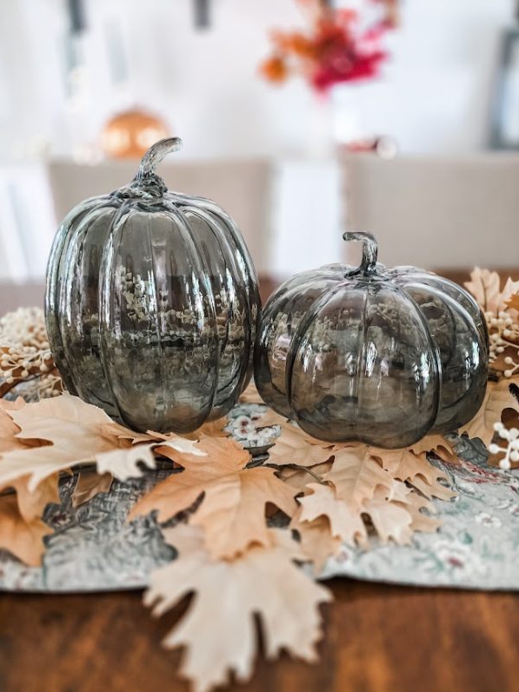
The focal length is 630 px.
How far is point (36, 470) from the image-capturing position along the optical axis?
368 millimetres

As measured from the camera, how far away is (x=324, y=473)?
1.41ft

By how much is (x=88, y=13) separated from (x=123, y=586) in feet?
8.20

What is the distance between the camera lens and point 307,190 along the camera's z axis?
2.01m

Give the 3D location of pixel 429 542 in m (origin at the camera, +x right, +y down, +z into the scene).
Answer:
(0.10, 0.12, 0.37)

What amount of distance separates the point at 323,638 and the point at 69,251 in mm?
317

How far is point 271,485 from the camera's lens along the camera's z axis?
398mm

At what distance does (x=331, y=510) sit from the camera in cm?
38

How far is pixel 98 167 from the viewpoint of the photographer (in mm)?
1270

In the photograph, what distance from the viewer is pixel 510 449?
1.49 feet

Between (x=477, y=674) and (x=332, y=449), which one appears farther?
(x=332, y=449)

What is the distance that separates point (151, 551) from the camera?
362mm

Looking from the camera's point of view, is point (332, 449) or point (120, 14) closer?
point (332, 449)

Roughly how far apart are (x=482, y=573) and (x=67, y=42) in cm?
257

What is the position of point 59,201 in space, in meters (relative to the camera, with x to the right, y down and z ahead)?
(-0.40, -0.29, 1.27)

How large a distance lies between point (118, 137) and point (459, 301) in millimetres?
1782

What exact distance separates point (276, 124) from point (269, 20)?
362 millimetres

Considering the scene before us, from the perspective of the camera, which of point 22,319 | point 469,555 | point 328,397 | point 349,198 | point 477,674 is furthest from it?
point 349,198

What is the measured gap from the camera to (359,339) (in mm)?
424

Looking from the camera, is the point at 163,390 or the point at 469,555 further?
the point at 163,390

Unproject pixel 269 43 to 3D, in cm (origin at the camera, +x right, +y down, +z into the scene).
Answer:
(4, -112, 233)

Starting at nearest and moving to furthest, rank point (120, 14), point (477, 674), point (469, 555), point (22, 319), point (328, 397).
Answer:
point (477, 674)
point (469, 555)
point (328, 397)
point (22, 319)
point (120, 14)

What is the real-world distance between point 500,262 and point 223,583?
3.87 feet
